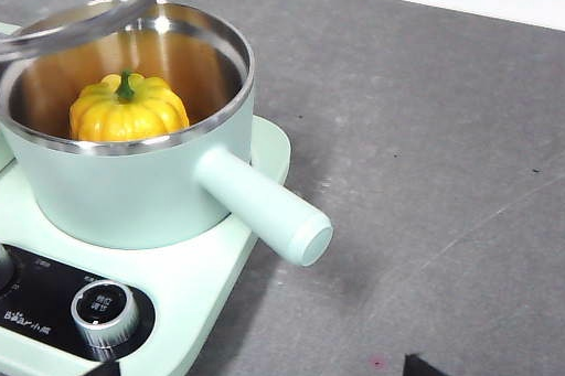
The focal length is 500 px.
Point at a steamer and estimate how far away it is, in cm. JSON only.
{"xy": [136, 179], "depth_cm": 27.5}
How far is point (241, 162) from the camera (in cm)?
28.3
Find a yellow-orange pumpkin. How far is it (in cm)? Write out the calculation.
Pixel: (128, 107)
Opposite edges: (69, 109), (183, 102)
Span in pixels = √((183 - 69)² + (109 - 102)²) = 114 px
Physical span ≈ 7.6 cm
Distance from the camera = focal length · physical span / span in pixels = 500 · 7.6 / 114 = 33.3 cm
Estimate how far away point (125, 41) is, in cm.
35.6
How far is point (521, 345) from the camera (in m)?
0.350
